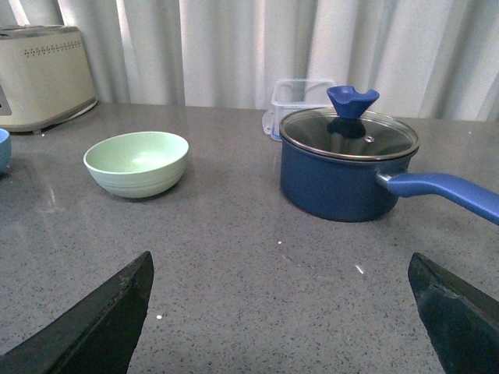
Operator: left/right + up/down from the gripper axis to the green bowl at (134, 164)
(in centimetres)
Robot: Move 18.6 centimetres to the left and 13.2 centimetres down.
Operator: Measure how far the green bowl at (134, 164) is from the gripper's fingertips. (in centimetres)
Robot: About 42.1 centimetres from the green bowl at (134, 164).
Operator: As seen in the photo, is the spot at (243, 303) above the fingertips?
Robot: No.
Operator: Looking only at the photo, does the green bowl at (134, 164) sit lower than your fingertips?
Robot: No.
